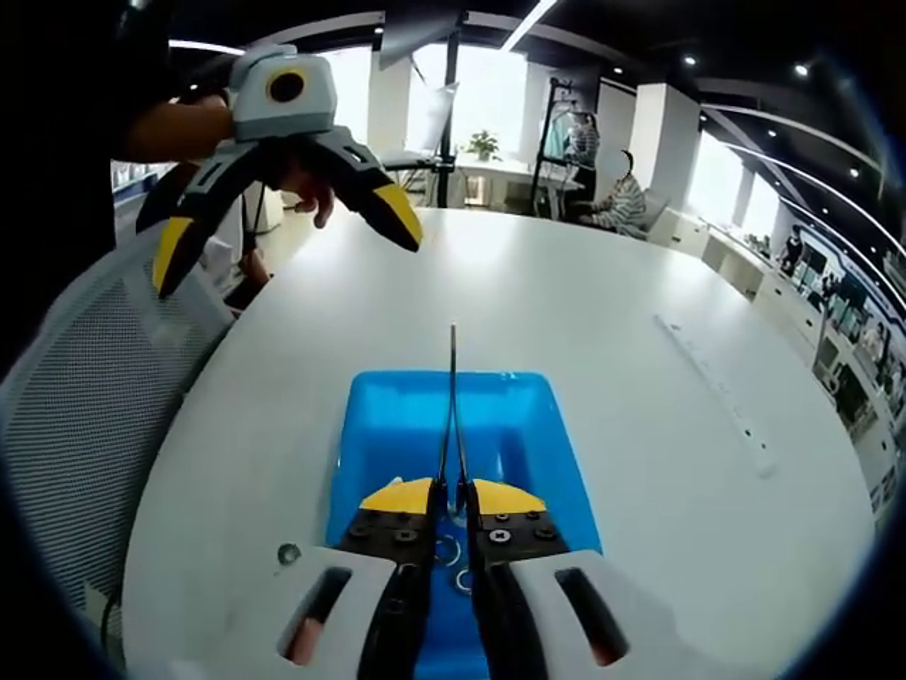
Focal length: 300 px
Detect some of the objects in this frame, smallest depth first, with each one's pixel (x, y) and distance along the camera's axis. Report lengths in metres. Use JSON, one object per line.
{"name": "metal nut", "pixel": [289, 553], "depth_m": 0.124}
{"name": "blue plastic tray", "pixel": [513, 427], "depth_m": 0.204}
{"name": "gray mesh chair", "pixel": [656, 204], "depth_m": 1.732}
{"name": "green potted plant", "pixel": [484, 145], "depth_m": 2.647}

